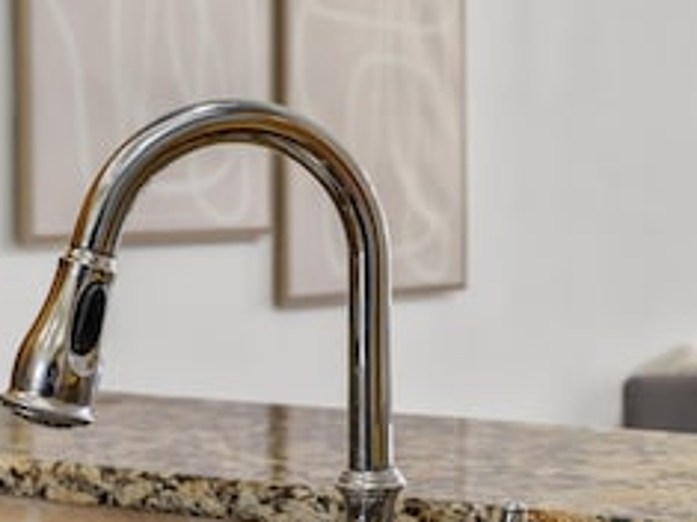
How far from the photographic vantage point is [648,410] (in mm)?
3756

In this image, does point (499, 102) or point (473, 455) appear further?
point (499, 102)

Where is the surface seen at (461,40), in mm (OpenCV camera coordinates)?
(247, -485, 3866)

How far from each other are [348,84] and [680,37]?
1.70 m

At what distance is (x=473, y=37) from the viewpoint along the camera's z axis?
13.0ft

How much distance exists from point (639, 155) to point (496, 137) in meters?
0.74

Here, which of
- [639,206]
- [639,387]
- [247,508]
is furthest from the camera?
[639,206]

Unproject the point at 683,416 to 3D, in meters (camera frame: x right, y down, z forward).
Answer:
(0.72, 0.33, 3.76)

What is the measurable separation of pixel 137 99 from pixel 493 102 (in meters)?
1.24

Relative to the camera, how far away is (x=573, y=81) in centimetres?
436

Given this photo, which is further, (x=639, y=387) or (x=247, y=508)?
(x=639, y=387)

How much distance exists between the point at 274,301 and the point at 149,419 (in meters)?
1.74

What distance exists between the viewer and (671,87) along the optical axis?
4.82 m

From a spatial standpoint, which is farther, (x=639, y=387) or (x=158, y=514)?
(x=639, y=387)

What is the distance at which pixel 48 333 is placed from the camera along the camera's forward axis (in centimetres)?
93

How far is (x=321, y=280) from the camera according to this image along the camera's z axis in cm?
339

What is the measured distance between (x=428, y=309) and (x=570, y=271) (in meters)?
0.66

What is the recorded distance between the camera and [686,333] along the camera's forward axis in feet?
16.0

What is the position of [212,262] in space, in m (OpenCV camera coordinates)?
(-0.24, 0.00, 3.16)

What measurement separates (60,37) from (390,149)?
0.95 m

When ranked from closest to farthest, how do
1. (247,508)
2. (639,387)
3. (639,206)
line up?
(247,508) → (639,387) → (639,206)

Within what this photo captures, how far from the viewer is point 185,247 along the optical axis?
310 cm

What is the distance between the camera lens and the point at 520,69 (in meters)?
4.14
